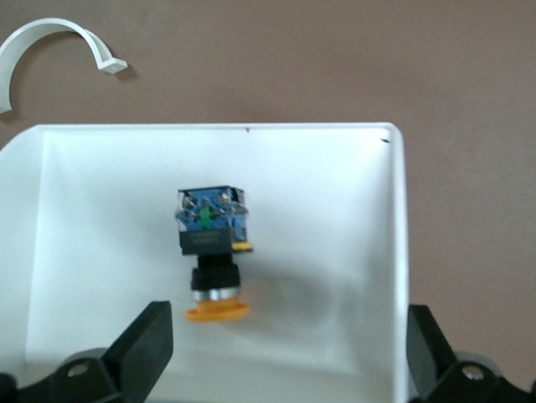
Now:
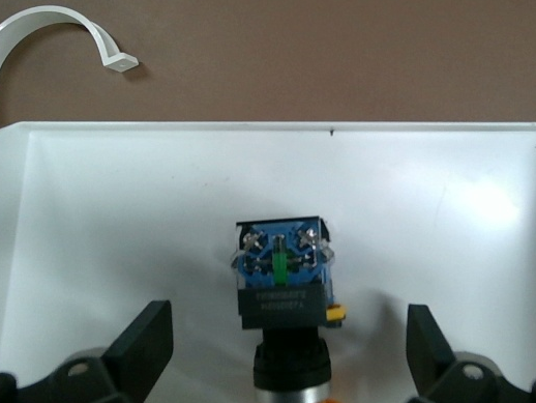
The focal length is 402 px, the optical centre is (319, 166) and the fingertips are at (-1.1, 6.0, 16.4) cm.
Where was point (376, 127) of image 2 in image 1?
[277, 126]
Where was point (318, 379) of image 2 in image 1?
[230, 285]
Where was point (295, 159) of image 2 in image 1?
[224, 148]
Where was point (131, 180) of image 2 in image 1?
[116, 166]
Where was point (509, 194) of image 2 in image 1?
[363, 170]
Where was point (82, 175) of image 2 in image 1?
[83, 163]
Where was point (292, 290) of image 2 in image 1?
[212, 231]
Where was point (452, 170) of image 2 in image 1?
[327, 154]
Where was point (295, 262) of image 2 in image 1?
[214, 214]
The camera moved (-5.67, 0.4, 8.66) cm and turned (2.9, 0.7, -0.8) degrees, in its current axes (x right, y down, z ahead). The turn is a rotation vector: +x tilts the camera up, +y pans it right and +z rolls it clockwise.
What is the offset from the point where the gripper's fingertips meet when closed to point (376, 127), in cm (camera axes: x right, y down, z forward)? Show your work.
In image 1: (277, 126)
Lens distortion: small
With the camera's turn undone = (277, 126) rotated by (-2.9, -0.7, 0.8) degrees = (273, 146)
Disparity in x = 273 - 376 = -103 px
Pixels from centre = 273 - 319 = -46 px
Depth = (focal length * move right - pixels from centre * move ahead) / disparity = (402 * (-5.67) - (-46) * 8.66) / (-103) = (-2279.34 - (-398.36)) / (-103) = -1880.98 / (-103) = 18.3 cm
Right of the camera = (x - centre x) * depth / focal length = (376 - 319) * 18.3 / 402 = 2.6 cm
Down from the camera = (y - centre y) * depth / focal length = (127 - 166) * 18.3 / 402 = -1.8 cm
Offset = (right, down, depth) - fingertips = (2.6, -1.8, 18.3) - (-1.1, 6.0, 16.4) = (3.7, -7.8, 1.9) cm
Between the fingers? no
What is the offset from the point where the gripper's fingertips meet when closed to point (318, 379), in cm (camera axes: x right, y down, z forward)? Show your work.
In image 1: (230, 285)
Lens distortion: small
With the camera's turn undone = (230, 285) rotated by (-2.9, -0.7, 0.8) degrees = (221, 307)
Disparity in x = 221 - 318 = -97 px
Pixels from centre = 221 - 319 = -98 px
Depth = (focal length * move right - pixels from centre * move ahead) / disparity = (402 * (-5.67) - (-98) * 8.66) / (-97) = (-2279.34 - (-848.68)) / (-97) = -1430.66 / (-97) = 14.7 cm
Right of the camera = (x - centre x) * depth / focal length = (318 - 319) * 14.7 / 402 = 0.0 cm
Down from the camera = (y - centre y) * depth / focal length = (379 - 166) * 14.7 / 402 = 7.8 cm
Offset = (right, down, depth) - fingertips = (0.0, 7.8, 14.7) - (-1.1, 6.0, 16.4) = (1.1, 1.8, -1.7) cm
Between the fingers? maybe
